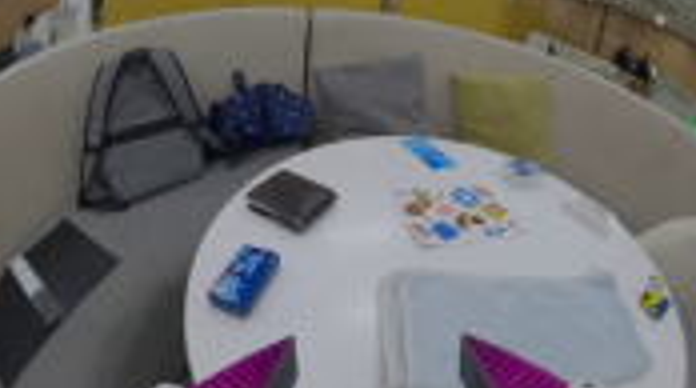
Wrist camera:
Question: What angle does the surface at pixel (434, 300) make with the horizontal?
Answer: 4 degrees

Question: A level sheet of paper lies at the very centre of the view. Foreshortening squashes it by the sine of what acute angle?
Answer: 34 degrees

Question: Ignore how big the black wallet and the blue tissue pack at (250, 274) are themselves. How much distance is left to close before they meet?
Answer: 69 millimetres

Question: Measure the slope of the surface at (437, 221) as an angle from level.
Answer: 1 degree

